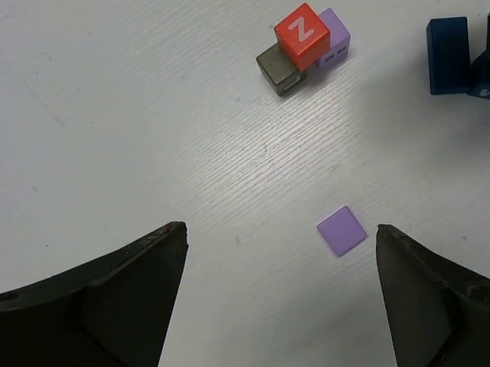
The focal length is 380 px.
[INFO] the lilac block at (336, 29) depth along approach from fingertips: 199 mm
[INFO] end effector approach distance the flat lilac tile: 89 mm
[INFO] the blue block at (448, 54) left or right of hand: right
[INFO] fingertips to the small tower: 168 mm
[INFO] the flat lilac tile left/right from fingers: right by 44 mm
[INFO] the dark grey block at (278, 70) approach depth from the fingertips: 176 mm
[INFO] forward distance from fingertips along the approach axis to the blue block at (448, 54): 193 mm
